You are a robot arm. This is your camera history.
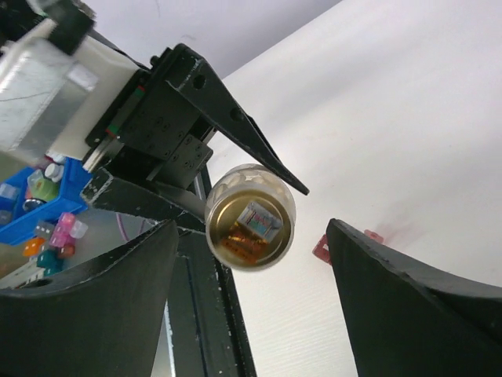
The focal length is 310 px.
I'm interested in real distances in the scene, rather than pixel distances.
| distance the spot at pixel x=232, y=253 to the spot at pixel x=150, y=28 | 0.705 m. |
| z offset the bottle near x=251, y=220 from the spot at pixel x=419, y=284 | 0.068 m. |
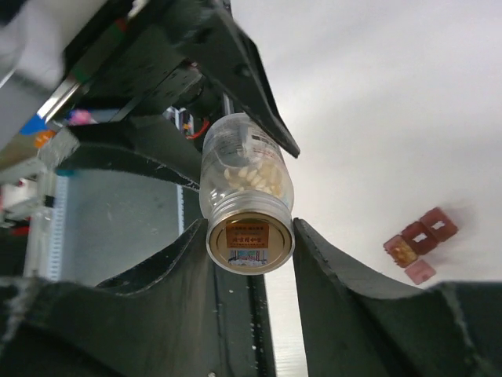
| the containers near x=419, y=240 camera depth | 0.390 m. |
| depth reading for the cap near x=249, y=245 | 0.134 m. |
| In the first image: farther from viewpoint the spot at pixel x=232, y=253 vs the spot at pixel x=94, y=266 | The spot at pixel x=232, y=253. |
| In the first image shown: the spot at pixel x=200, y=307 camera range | 0.550 m. |
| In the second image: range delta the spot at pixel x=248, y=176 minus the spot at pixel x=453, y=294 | 0.111 m. |
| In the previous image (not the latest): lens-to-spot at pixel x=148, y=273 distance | 0.104 m. |
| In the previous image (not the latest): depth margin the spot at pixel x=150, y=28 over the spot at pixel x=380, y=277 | 0.599 m. |
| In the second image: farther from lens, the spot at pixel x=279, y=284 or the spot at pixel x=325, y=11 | The spot at pixel x=325, y=11. |
